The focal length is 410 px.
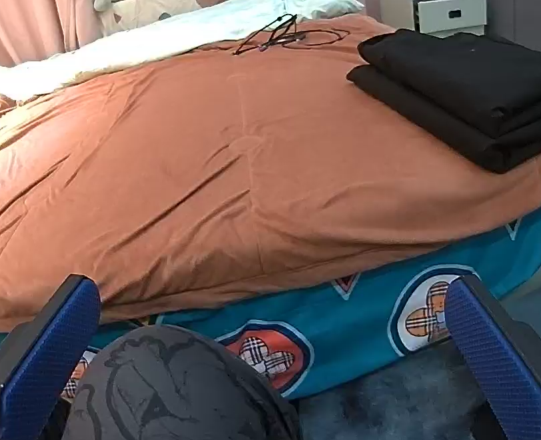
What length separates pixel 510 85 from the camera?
45.6cm

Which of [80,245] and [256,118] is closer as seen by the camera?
[80,245]

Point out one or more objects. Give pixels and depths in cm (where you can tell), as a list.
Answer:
- black cable (285,37)
- orange-brown cover (212,151): 63.9 cm
- nightstand (438,11)

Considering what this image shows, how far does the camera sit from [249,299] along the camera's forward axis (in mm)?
526

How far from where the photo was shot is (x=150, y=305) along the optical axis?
491 mm

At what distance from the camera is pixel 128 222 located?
1.723 feet

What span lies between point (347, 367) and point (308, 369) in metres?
0.06

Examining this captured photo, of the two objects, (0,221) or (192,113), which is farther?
(192,113)

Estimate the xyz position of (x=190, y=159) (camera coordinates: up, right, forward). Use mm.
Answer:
(93, -124, 629)

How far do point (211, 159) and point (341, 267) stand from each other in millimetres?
254

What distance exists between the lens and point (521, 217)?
51.5cm

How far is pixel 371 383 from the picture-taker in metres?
0.68

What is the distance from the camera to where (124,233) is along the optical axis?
0.51 metres

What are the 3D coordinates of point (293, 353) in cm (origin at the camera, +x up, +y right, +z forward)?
(-18.6, 3.1, 55.7)

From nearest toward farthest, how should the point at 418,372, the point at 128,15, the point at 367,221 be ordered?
the point at 367,221, the point at 418,372, the point at 128,15

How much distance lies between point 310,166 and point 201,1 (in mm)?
1328

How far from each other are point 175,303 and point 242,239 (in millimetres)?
116

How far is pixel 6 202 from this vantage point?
23.77 inches
